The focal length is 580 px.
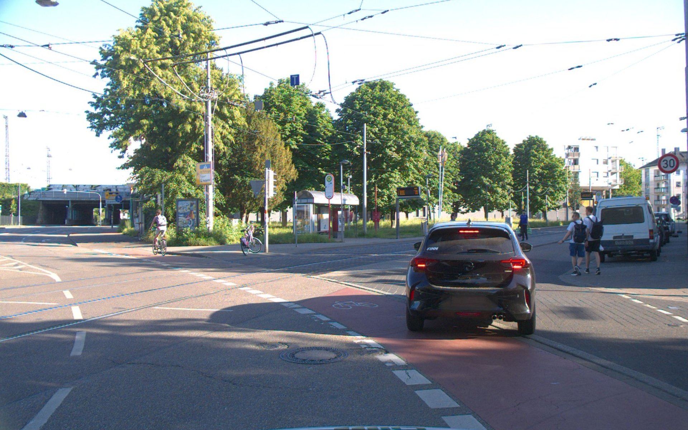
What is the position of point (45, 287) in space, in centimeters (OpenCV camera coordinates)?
(-693, 165, 1320)

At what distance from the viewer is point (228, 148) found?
1588 inches

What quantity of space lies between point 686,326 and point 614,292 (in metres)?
4.10

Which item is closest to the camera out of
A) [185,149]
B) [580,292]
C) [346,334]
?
[346,334]

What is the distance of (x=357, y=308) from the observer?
993cm

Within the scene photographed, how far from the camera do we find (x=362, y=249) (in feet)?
88.3

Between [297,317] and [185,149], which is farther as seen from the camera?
[185,149]

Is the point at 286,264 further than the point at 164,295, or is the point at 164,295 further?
the point at 286,264

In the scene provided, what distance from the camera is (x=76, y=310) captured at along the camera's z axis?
9.78 meters

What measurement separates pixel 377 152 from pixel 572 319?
4334cm

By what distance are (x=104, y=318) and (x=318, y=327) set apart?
338 centimetres

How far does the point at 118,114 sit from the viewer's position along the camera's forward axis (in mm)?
38437

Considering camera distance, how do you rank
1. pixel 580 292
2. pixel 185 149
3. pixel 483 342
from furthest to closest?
1. pixel 185 149
2. pixel 580 292
3. pixel 483 342

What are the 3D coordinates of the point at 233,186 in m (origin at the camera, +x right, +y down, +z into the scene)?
(-8.45, -1.76, 41.96)

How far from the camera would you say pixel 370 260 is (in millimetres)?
20334

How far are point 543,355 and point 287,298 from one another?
18.4 ft

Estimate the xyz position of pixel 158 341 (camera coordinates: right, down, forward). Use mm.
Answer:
(-2392, 1556, 7257)

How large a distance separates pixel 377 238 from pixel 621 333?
29615 mm

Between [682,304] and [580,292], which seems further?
[580,292]

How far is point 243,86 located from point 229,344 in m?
34.0

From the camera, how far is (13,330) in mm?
8211

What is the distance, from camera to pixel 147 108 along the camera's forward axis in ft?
119

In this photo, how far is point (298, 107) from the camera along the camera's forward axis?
5185 centimetres
